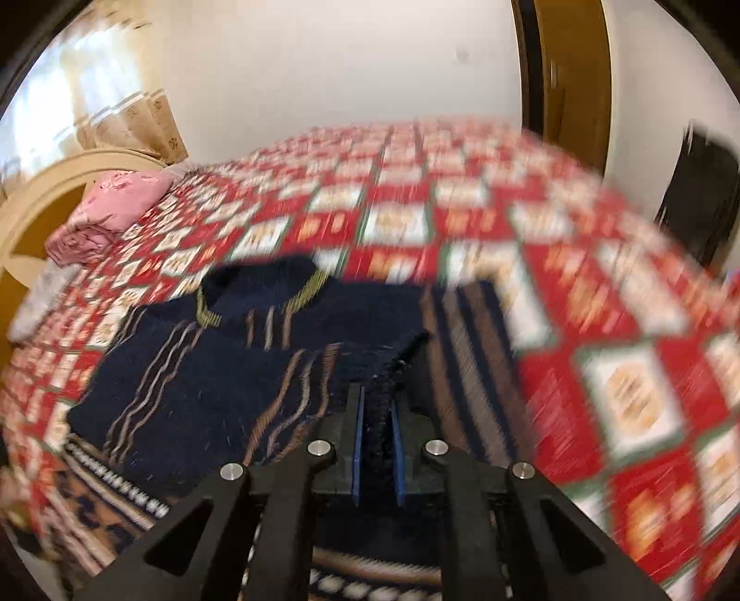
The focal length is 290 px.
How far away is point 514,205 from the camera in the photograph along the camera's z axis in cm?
34.3

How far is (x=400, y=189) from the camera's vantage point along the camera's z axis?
16.15 inches

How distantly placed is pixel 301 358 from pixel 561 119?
2.336m

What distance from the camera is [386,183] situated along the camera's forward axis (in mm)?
437

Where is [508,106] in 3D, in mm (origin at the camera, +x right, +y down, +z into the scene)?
(1029, -1612, 1523)

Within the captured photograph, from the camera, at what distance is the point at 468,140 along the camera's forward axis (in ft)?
2.032

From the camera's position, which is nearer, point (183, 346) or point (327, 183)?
point (183, 346)

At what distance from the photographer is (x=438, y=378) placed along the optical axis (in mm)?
162

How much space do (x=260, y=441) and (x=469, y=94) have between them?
2317mm

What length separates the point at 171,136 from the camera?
1.276 meters

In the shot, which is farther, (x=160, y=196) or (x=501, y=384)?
(x=160, y=196)

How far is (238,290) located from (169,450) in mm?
175

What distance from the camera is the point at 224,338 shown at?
210mm

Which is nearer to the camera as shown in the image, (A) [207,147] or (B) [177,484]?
(B) [177,484]

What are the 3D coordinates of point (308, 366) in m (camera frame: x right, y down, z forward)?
(-0.043, 0.032, 0.185)

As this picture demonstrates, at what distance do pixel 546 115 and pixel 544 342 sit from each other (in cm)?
219.4

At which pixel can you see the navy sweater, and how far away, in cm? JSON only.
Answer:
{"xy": [222, 370], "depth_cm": 18.6}

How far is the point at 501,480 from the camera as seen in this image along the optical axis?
6.5 centimetres
